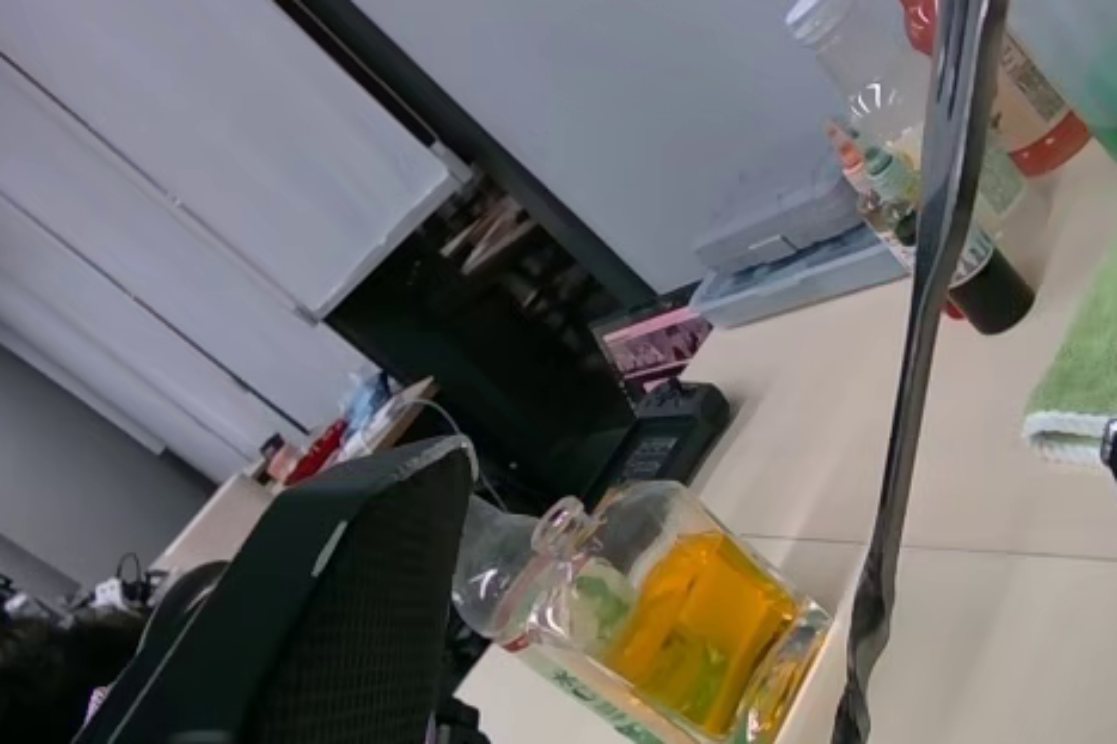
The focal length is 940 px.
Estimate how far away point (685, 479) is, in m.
0.70
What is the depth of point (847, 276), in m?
0.70
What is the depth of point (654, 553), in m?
0.42
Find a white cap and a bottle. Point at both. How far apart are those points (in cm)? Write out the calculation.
White cap: pixel (826, 3), depth ≈ 53.2 cm
Bottle: pixel (635, 596), depth ≈ 41.2 cm
Gap in the image plane ≈ 32.8 cm
Depth gap = 53.2 - 41.2 = 12.0 cm
Distance = √(gap in the image plane² + depth gap²) = √(32.8² + 12.0²) = 34.9 cm
